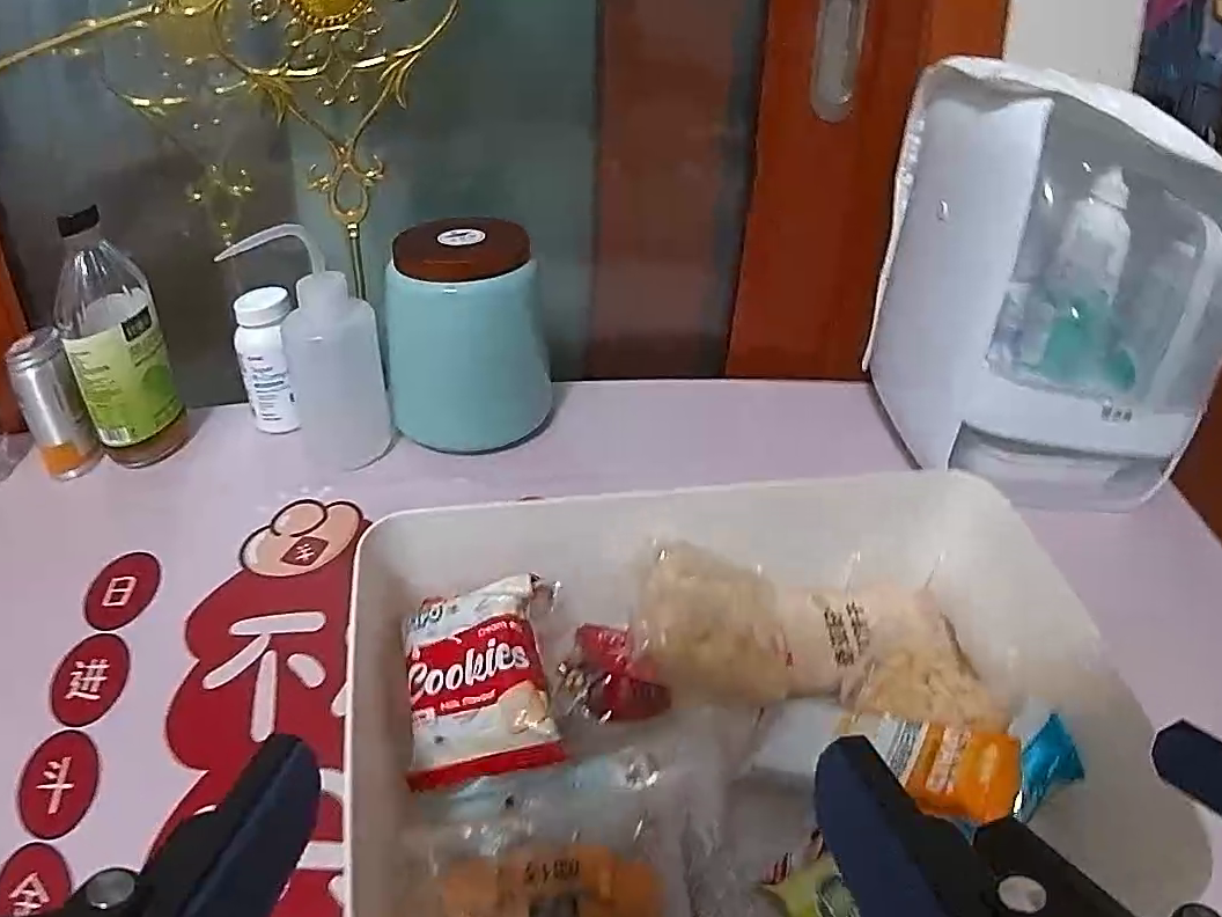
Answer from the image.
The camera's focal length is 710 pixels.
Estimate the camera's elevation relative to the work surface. approximately 11.2 inches
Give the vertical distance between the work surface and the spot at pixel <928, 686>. approximately 1.4 inches
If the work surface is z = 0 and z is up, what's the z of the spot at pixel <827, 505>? approximately 2.9 inches
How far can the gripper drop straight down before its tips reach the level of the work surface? approximately 6.6 inches
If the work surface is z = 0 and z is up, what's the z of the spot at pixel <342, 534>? approximately 0.0 inches
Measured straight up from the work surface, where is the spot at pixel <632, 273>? approximately 2.7 inches
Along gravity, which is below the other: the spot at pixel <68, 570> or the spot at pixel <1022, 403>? the spot at pixel <68, 570>
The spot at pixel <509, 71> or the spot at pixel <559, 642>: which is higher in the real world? the spot at pixel <509, 71>
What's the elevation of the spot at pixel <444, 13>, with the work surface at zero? approximately 11.1 inches
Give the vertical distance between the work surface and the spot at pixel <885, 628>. approximately 0.7 inches
